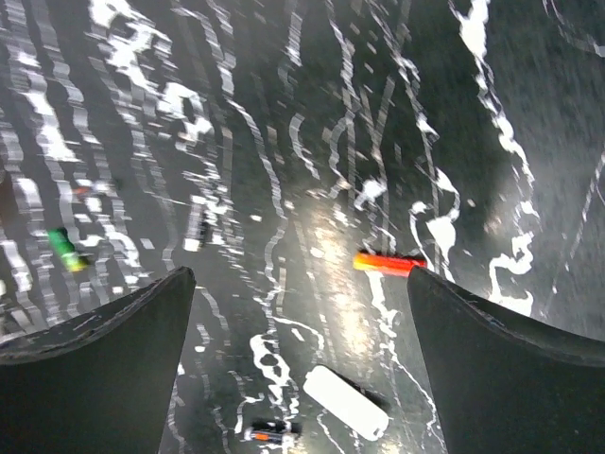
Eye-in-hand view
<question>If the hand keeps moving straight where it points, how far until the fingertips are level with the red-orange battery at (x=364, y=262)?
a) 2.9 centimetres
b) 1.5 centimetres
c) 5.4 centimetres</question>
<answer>c)</answer>
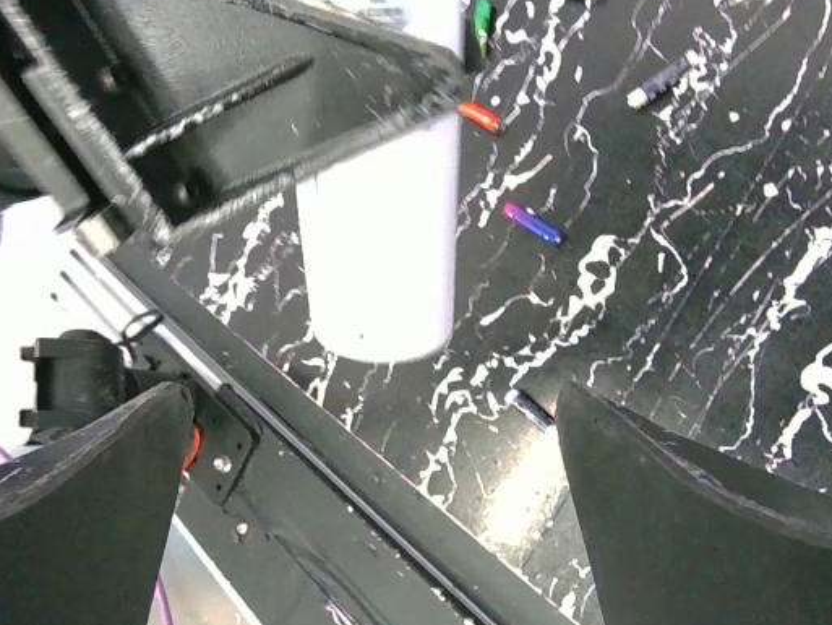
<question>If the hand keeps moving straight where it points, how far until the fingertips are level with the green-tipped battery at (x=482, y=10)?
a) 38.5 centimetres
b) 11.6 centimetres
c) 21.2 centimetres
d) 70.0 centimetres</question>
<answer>a)</answer>
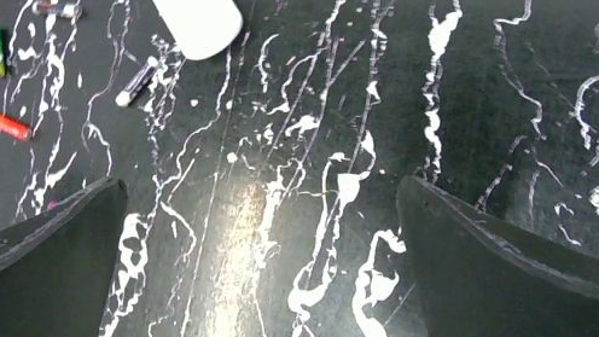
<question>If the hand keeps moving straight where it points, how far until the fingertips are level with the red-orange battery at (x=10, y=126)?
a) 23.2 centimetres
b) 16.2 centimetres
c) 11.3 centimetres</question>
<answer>b)</answer>
